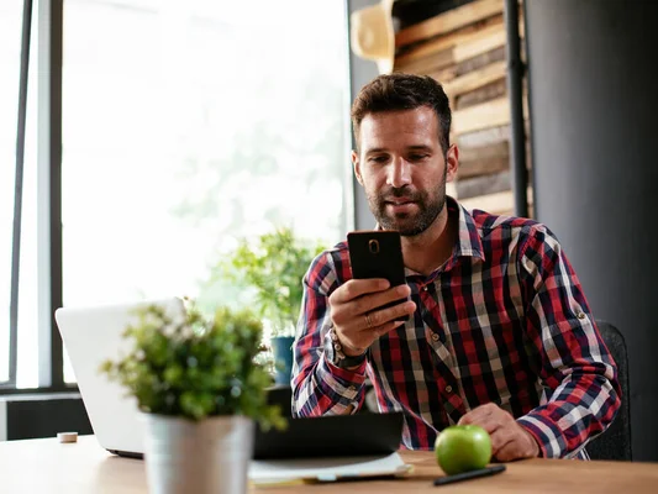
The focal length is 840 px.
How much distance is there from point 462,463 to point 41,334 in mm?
2486

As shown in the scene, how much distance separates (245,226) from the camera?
4136mm

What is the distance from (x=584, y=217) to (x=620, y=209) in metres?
0.14

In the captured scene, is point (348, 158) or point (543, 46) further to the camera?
point (348, 158)

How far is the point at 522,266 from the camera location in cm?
195

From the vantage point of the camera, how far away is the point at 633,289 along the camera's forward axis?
2734 mm

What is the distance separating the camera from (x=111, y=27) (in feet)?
12.3

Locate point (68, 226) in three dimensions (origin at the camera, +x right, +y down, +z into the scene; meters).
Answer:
(-1.08, -0.08, 3.48)

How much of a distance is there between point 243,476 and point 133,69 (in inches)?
127

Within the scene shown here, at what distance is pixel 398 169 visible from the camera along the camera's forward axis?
2041 mm

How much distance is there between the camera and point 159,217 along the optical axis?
12.5ft

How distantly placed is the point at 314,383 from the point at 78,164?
6.83 ft

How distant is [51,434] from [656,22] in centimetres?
252

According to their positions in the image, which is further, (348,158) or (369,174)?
(348,158)

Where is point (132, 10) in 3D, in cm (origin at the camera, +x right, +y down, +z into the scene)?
(-89, -108, 381)

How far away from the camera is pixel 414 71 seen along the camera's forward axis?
3899 millimetres

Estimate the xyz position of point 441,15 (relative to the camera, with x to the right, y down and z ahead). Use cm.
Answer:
(50, -102, 372)

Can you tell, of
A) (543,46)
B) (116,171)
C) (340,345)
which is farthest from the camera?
(116,171)

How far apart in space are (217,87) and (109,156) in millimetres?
718

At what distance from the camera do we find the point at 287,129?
14.1 feet

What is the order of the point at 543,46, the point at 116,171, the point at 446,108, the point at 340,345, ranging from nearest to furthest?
the point at 340,345 → the point at 446,108 → the point at 543,46 → the point at 116,171

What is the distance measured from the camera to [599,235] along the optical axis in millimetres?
2831

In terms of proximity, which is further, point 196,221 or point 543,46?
point 196,221
